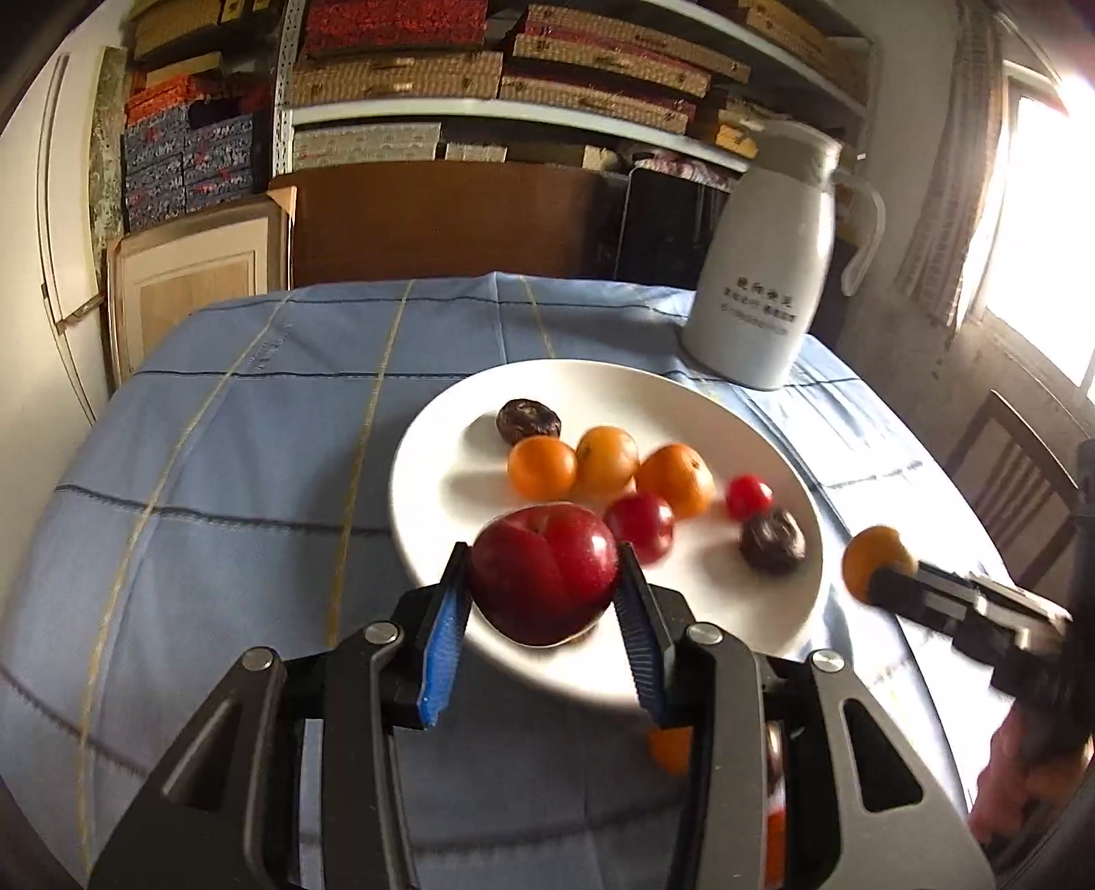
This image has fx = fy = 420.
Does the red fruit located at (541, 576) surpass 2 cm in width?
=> Yep
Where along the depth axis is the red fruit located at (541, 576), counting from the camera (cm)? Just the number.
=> 9.8
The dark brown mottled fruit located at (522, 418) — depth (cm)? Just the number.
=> 26.6
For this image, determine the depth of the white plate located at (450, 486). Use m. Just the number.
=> 0.237
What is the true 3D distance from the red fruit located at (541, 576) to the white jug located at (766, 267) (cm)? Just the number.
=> 39.6
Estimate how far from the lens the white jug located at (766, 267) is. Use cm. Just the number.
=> 34.6
